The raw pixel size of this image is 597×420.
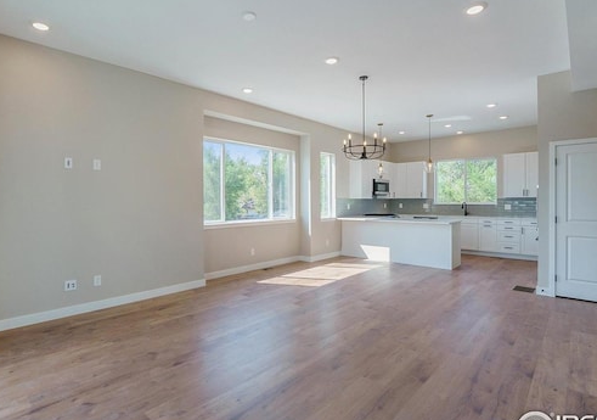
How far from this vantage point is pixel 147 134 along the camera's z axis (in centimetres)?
456

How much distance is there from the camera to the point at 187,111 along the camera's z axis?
16.6 ft

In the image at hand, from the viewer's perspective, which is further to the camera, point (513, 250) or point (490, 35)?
point (513, 250)

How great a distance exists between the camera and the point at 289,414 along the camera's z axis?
2.14 meters

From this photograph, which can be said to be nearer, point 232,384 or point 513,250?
point 232,384

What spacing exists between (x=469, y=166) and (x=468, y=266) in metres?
3.03

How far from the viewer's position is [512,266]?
730cm

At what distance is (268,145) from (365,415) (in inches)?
215

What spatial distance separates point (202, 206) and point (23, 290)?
2.39 meters

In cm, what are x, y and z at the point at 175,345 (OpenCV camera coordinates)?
(-111, 121, 315)

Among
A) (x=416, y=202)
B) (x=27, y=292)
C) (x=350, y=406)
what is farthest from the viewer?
(x=416, y=202)

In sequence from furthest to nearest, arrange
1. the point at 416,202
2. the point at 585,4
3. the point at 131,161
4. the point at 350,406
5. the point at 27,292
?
the point at 416,202
the point at 131,161
the point at 27,292
the point at 585,4
the point at 350,406

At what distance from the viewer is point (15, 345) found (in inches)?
121

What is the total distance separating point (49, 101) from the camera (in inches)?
145

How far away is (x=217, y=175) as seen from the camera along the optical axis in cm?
607

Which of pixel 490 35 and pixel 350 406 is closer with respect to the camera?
pixel 350 406

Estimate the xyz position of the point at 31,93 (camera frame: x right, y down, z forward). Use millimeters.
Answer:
(-2787, -1213, 3560)

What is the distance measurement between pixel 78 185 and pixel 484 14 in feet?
14.4

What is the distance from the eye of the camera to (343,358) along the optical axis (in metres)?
2.95

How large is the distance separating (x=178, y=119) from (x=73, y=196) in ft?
5.74

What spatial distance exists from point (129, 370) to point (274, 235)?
4.53 meters

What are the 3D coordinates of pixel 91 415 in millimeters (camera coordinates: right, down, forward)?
(-1249, 1238, 2070)

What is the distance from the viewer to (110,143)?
13.7ft
